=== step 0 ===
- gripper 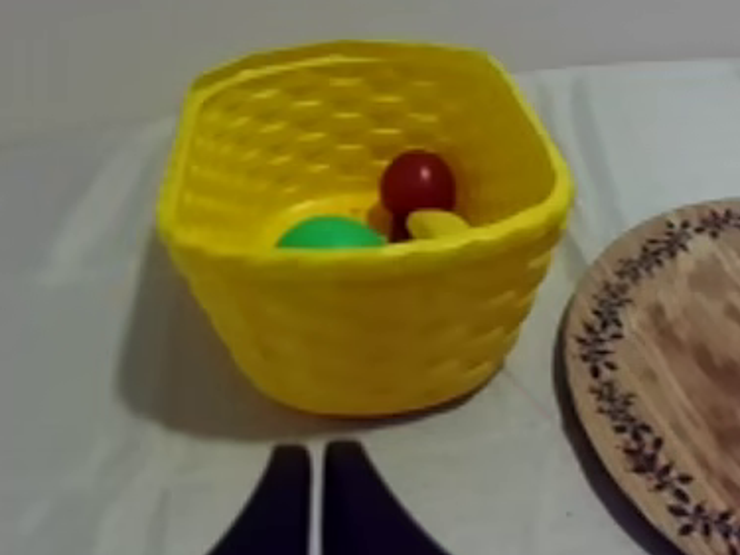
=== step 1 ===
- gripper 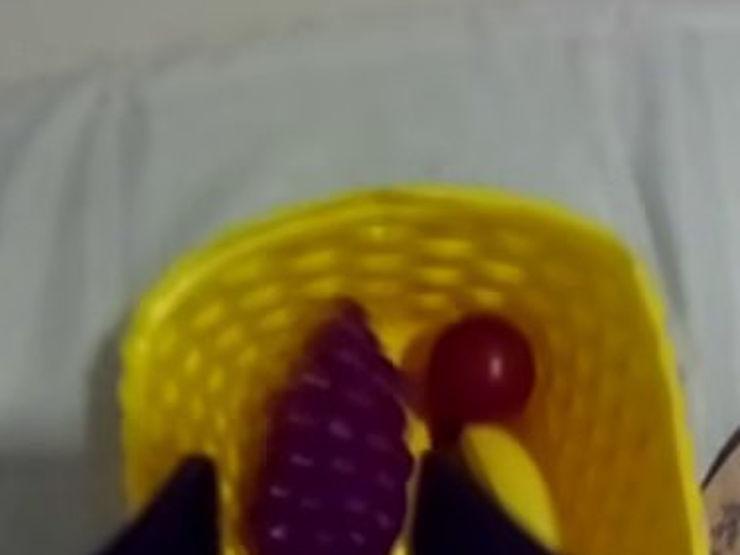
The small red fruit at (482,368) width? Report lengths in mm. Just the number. 50
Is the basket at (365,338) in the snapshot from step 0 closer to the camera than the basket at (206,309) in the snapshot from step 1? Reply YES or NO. NO.
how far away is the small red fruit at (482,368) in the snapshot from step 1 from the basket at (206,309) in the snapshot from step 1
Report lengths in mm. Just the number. 119
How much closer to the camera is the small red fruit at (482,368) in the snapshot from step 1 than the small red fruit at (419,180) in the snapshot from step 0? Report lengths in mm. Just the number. 150
